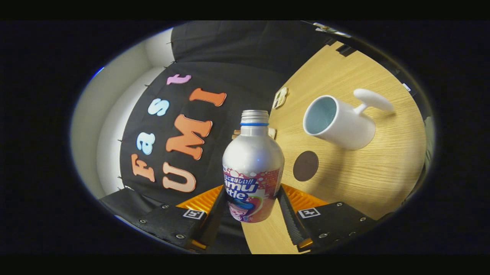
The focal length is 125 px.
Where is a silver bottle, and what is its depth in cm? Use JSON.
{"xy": [252, 168], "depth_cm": 9.9}
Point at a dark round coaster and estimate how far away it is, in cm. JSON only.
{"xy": [305, 165], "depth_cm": 25.5}
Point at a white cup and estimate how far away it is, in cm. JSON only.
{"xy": [339, 121], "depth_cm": 10.9}
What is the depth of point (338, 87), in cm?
19.0
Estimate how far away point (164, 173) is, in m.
0.751
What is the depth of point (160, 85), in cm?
71.5
